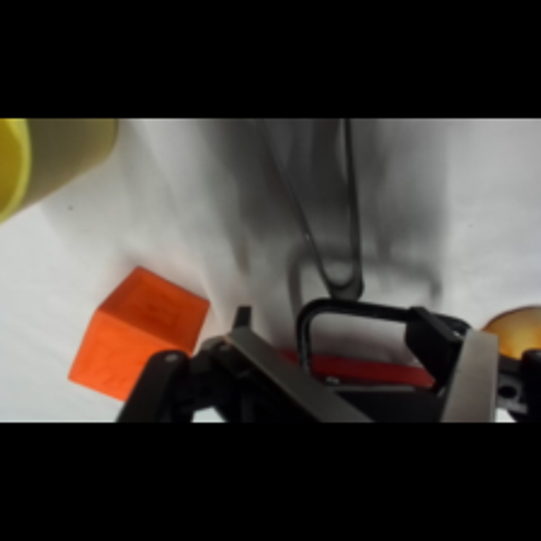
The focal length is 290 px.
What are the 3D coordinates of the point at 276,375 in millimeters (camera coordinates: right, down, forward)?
(1, 30, 86)

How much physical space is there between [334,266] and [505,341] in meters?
0.13

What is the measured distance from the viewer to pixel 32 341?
0.23 m

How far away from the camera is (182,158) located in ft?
0.55

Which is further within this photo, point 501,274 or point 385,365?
point 385,365

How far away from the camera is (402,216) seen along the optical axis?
0.591 ft

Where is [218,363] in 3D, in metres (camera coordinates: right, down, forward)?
(-0.019, 0.031, 0.103)

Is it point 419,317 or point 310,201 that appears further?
point 310,201

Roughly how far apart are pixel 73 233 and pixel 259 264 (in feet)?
0.40

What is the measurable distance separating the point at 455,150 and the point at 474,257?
0.234ft

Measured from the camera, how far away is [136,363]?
0.17m

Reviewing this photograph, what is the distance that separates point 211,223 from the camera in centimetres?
18.3

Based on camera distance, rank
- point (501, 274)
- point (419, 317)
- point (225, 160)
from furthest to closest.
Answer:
point (501, 274), point (225, 160), point (419, 317)

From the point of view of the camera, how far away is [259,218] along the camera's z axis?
182mm

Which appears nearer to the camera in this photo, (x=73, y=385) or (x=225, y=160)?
(x=225, y=160)

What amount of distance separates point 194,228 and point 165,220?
0.02 m

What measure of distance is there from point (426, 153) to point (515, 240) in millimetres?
86

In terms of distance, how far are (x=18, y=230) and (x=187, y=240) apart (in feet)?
0.35

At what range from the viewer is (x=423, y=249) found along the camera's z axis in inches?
7.47

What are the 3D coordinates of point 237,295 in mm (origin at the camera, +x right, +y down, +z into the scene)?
(-24, 15, 206)

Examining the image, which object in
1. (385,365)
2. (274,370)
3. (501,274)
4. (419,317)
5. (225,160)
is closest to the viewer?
(274,370)

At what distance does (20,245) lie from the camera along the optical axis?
0.19 metres

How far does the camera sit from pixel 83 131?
12.0 cm
